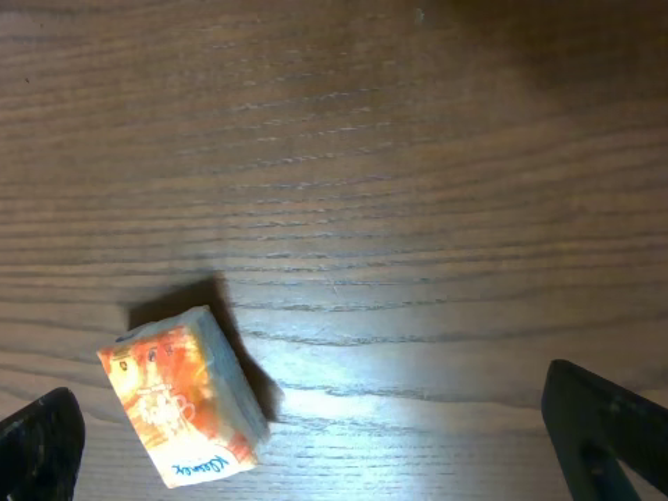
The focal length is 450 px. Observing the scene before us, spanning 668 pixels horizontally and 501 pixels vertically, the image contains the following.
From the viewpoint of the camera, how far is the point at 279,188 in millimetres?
193

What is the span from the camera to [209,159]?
0.192 m

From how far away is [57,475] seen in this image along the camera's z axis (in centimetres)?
8.3

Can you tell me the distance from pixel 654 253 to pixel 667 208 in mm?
18

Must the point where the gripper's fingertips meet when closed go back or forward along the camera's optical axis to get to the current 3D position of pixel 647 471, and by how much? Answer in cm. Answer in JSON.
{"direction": "back", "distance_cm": 2.4}

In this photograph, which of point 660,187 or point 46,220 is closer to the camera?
point 660,187

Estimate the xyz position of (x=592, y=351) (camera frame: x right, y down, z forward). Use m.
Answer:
(0.107, 0.042, 0.196)

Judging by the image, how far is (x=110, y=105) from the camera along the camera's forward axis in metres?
0.190

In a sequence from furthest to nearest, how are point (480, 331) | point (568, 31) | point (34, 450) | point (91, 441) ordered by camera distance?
point (91, 441)
point (480, 331)
point (568, 31)
point (34, 450)

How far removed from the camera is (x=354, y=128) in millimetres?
183

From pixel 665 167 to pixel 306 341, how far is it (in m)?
0.157

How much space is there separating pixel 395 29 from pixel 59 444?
0.556 feet

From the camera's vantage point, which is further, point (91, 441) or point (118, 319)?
point (91, 441)

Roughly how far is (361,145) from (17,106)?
158 millimetres

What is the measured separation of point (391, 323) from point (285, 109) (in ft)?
0.336

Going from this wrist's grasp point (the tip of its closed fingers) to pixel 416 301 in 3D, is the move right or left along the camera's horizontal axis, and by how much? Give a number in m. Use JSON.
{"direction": "right", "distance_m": 0.043}

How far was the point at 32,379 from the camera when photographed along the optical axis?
231 mm

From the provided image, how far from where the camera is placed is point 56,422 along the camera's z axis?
0.083 meters

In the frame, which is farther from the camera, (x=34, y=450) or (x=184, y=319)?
(x=184, y=319)

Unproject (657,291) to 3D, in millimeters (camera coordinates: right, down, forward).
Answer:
(127, 16, 188)

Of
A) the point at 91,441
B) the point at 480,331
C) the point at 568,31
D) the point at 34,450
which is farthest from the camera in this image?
the point at 91,441

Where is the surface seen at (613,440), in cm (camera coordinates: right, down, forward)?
(4.6, 3.1, 7.7)

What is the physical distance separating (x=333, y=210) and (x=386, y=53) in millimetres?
65

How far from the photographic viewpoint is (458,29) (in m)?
0.171

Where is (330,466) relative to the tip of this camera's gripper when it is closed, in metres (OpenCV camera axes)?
(0.006, 0.073, 0.130)

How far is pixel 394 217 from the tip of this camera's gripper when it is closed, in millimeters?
112

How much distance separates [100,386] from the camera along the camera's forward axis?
0.227 metres
